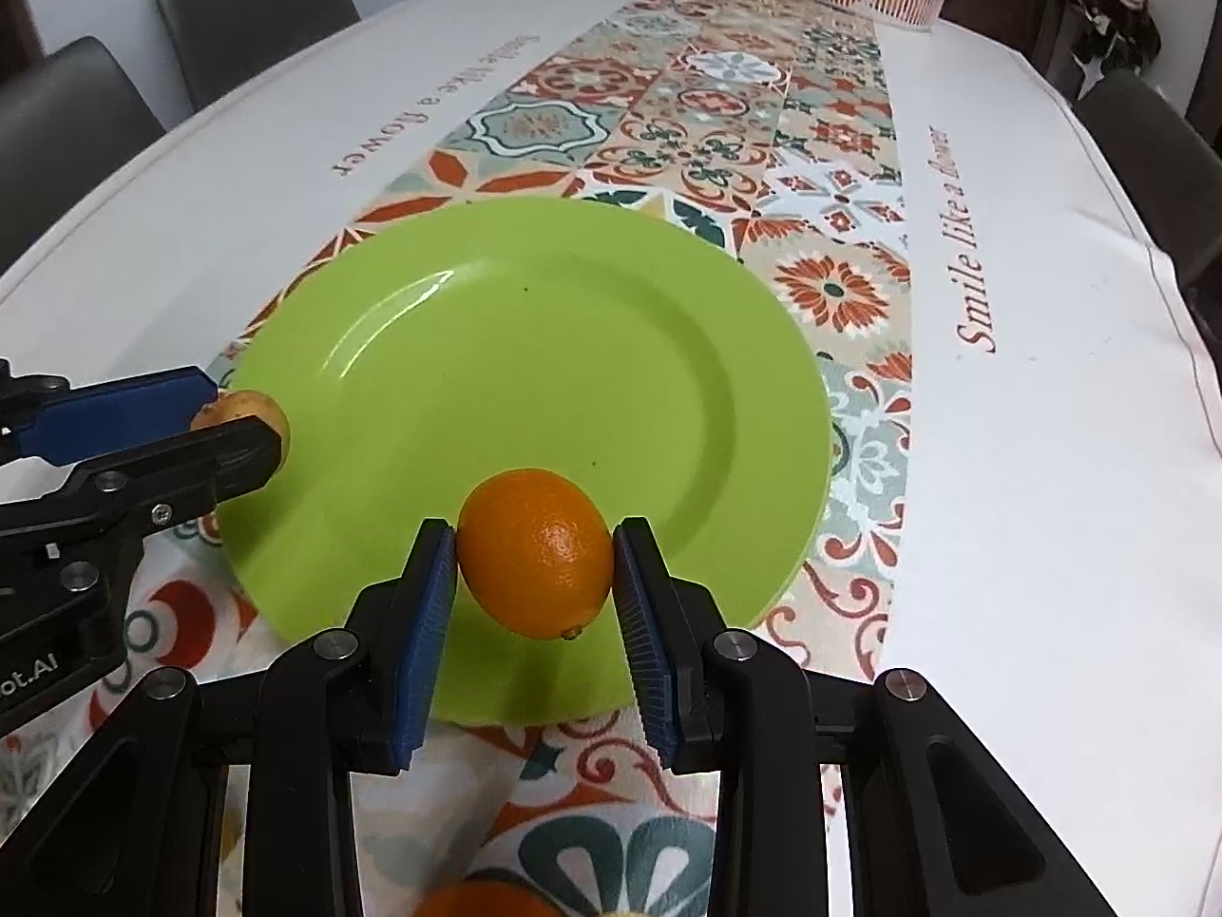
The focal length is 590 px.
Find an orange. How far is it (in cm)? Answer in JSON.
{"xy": [533, 544], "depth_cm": 11.0}
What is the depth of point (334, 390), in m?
0.217
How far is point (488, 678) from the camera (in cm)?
13.9
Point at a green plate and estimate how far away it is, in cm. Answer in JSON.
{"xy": [585, 342], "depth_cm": 22.7}
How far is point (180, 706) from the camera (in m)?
0.060
